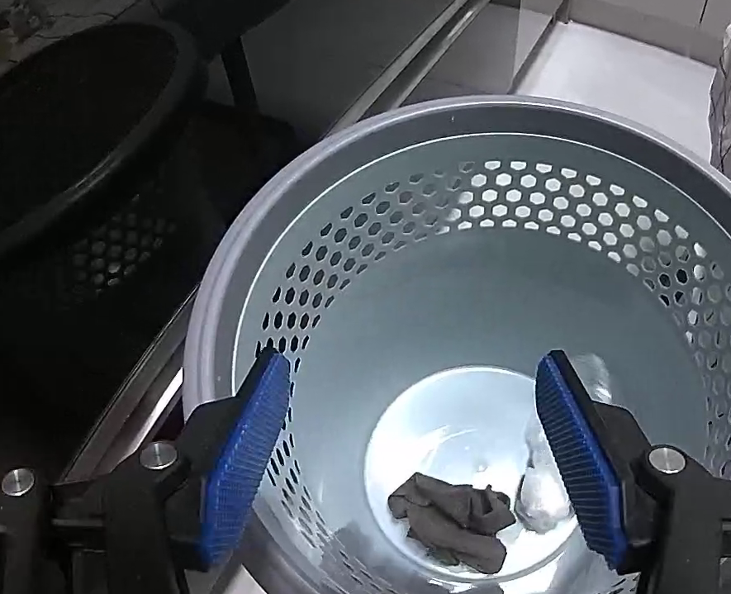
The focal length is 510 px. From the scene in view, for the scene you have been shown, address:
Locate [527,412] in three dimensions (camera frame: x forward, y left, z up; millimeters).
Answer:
(392, -129, -97)

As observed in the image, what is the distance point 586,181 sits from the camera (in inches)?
10.05

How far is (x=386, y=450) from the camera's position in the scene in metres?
0.41

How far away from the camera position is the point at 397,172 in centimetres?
25.9

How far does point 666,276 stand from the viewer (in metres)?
0.25

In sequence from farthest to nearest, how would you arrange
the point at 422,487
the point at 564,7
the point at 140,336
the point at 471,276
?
the point at 564,7 → the point at 422,487 → the point at 471,276 → the point at 140,336

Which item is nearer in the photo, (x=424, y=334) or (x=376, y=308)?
(x=376, y=308)

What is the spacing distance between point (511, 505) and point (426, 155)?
0.26 meters

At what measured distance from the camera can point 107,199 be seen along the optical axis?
222mm

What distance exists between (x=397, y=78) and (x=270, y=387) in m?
0.37

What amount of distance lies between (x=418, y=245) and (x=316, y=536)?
182 mm

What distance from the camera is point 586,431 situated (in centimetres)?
8.1

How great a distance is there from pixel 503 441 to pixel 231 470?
339 millimetres

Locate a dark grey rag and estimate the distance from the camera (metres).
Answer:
[453,512], 0.341 metres

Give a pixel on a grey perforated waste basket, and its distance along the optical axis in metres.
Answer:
(702,191), 0.205 metres

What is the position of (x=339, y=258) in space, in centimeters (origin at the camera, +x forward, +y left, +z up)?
(27.6, 1.4, 2.1)

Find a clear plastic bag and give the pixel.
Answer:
(543, 495)

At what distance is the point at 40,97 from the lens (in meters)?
0.16

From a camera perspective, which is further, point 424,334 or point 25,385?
point 424,334

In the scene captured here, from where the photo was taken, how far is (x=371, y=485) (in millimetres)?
394
